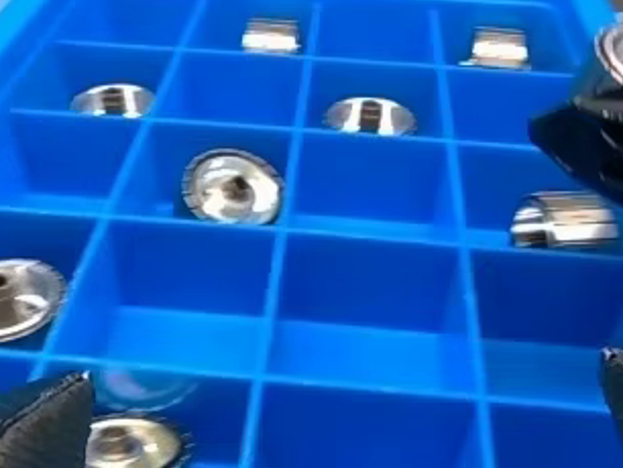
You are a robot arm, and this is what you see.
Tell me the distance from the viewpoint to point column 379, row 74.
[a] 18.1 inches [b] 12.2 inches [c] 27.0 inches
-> [b]
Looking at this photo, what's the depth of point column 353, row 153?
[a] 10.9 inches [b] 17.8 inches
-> [a]
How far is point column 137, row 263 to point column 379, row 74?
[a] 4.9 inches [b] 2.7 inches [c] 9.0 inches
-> [a]
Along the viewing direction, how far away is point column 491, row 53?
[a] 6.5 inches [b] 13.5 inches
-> [b]
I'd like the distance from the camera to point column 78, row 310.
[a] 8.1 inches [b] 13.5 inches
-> [a]
